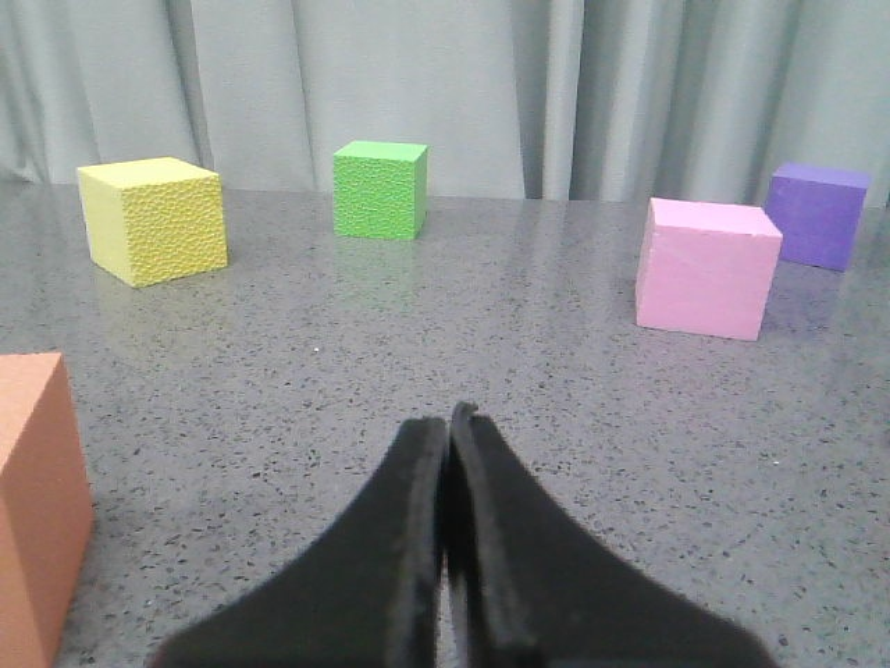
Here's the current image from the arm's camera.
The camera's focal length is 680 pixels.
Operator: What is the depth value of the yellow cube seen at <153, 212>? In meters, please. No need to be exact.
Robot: around 0.39 meters
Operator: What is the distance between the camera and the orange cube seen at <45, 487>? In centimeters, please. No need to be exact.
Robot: around 18 centimeters
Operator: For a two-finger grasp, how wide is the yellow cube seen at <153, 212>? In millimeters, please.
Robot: around 84 millimeters
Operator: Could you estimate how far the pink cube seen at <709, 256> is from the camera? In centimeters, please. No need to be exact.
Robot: around 36 centimeters
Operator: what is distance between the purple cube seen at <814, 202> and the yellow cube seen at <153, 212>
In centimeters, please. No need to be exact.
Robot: around 43 centimeters
